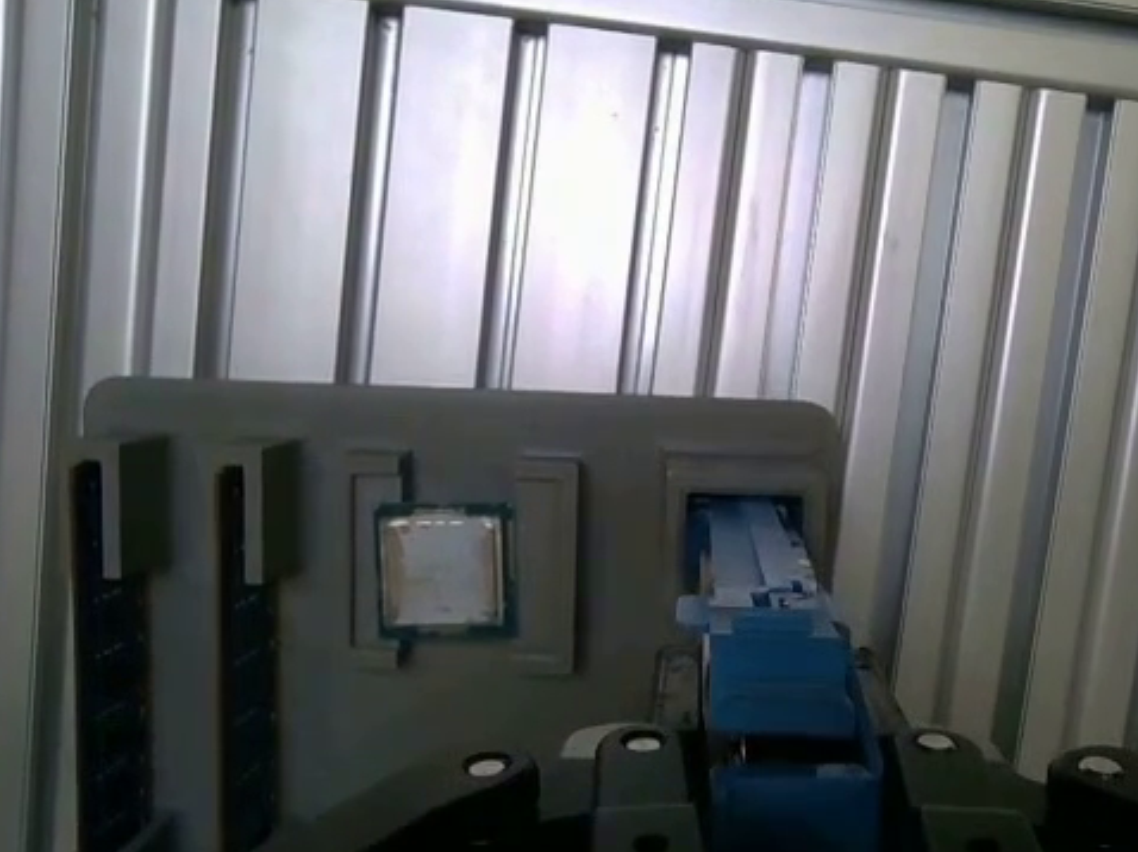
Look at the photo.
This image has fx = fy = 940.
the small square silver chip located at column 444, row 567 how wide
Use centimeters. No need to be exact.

About 3 cm

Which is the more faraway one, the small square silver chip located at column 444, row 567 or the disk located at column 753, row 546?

The small square silver chip

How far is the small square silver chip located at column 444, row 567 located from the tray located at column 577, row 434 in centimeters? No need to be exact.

About 5 cm

